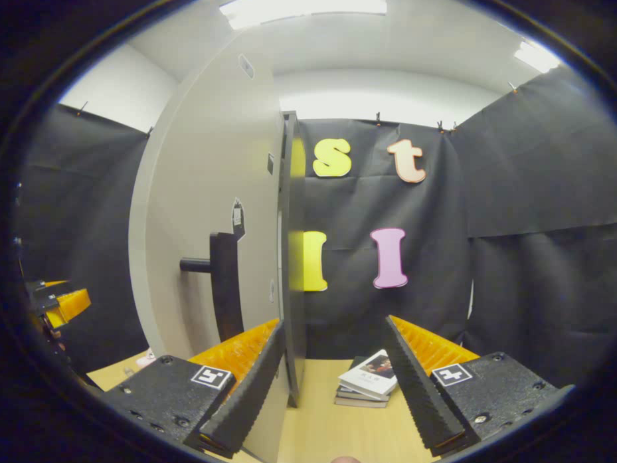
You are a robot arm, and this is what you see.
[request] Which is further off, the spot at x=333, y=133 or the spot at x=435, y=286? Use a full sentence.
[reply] Between the spot at x=333, y=133 and the spot at x=435, y=286, the object deeper in the scene is the spot at x=333, y=133.
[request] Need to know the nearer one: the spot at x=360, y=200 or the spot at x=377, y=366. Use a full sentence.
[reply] Of the two, the spot at x=360, y=200 and the spot at x=377, y=366, the one nearest the camera is the spot at x=377, y=366.
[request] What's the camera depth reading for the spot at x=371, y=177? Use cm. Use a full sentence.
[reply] From where the picture was taken, the spot at x=371, y=177 is about 74.9 cm away.
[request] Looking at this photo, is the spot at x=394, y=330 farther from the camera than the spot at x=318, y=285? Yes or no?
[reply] No.
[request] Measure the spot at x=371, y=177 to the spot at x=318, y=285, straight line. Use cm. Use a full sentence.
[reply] The estimated distance from the spot at x=318, y=285 to the spot at x=371, y=177 is 48.5 cm.
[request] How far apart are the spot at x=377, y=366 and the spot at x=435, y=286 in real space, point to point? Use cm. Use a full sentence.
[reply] The direct distance between the spot at x=377, y=366 and the spot at x=435, y=286 works out to 37.2 cm.
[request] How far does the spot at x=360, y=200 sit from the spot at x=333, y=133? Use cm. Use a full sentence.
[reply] The spot at x=333, y=133 and the spot at x=360, y=200 sit about 36.6 cm from each other.
